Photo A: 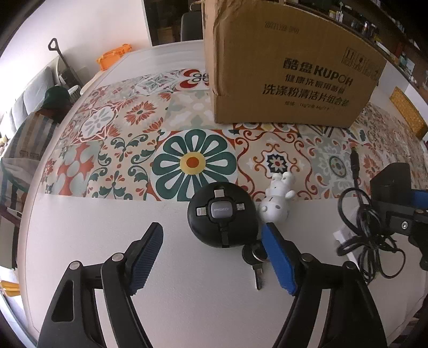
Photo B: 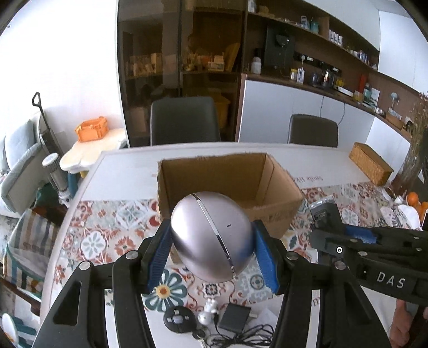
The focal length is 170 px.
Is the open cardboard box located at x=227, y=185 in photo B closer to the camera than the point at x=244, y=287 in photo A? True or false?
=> false
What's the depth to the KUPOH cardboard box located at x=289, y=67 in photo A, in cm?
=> 12.0cm
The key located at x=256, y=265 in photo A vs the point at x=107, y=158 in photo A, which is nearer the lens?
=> the key located at x=256, y=265 in photo A
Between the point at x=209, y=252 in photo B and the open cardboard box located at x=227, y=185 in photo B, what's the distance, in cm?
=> 29.8cm
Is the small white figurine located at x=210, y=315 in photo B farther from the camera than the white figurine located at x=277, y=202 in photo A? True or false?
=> true
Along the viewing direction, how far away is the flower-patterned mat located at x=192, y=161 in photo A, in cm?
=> 17.3cm
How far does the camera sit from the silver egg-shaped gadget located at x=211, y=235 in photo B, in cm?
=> 9.8cm
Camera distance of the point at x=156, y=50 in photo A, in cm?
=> 38.8cm
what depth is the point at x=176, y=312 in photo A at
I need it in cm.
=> 10.6cm
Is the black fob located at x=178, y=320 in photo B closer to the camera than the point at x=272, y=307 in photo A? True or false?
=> false
